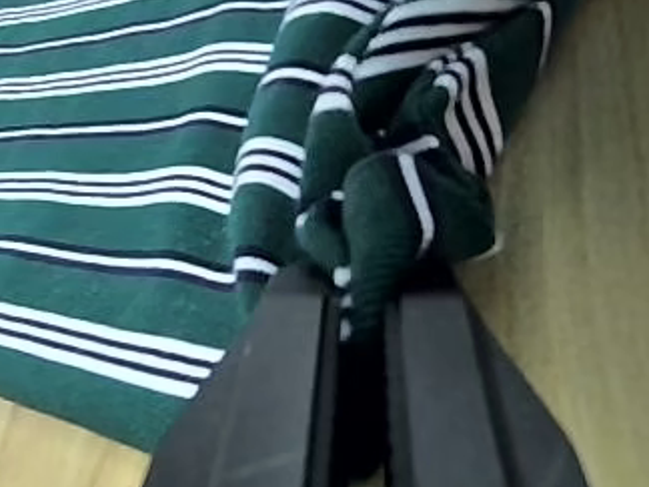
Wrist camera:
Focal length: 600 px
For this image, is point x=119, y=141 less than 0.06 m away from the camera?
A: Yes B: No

B

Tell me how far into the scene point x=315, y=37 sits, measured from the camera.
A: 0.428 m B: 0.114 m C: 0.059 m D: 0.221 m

B

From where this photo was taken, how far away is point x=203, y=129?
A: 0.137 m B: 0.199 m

A

